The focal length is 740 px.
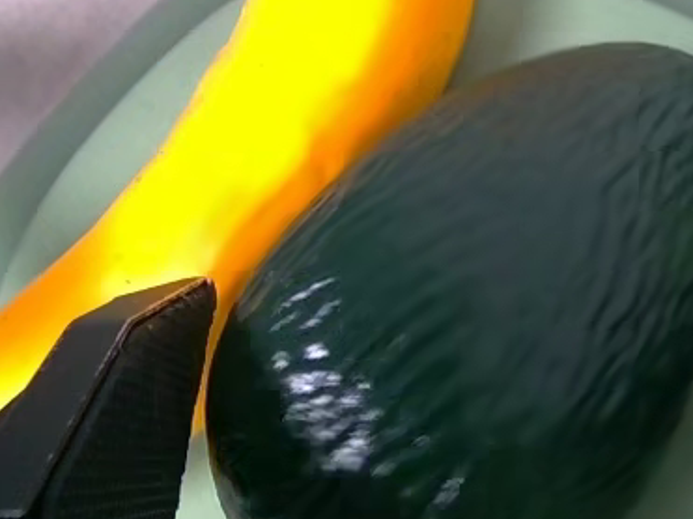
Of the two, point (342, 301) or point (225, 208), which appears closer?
point (342, 301)

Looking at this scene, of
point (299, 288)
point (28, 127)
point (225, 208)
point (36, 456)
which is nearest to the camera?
point (36, 456)

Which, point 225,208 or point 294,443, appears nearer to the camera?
point 294,443

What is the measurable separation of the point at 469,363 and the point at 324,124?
52 millimetres

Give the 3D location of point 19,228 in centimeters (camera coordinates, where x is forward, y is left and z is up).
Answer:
(17.7, 7.7, 0.7)

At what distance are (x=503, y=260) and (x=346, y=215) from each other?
20 mm

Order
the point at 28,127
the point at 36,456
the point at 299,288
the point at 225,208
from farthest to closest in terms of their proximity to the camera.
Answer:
the point at 28,127 > the point at 225,208 > the point at 299,288 > the point at 36,456

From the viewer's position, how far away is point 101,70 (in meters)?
0.18

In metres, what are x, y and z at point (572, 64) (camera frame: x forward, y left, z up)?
(0.095, -0.030, 0.026)

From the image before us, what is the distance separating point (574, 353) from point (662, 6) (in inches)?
3.18

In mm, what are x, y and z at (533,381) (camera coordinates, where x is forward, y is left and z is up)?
(73, -19, -12)

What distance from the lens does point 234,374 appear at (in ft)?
0.28

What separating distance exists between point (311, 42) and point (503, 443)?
0.233 feet

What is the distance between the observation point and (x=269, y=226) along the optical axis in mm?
112

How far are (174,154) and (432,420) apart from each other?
6.9 cm

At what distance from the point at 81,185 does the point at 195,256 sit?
0.07 m

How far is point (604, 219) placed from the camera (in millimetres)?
78

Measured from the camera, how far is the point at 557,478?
0.237 ft

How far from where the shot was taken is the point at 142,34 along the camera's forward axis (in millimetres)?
180

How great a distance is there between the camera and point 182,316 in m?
0.09

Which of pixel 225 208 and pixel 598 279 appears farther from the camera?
pixel 225 208

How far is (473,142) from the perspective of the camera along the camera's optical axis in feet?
0.28

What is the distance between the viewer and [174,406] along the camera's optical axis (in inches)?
3.45
